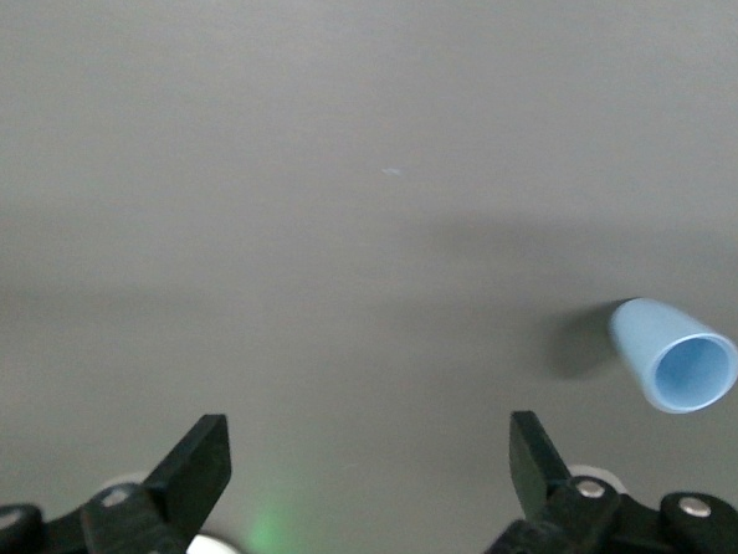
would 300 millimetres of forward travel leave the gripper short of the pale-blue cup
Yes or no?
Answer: no
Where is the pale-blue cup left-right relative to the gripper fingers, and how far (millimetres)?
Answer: right: 240
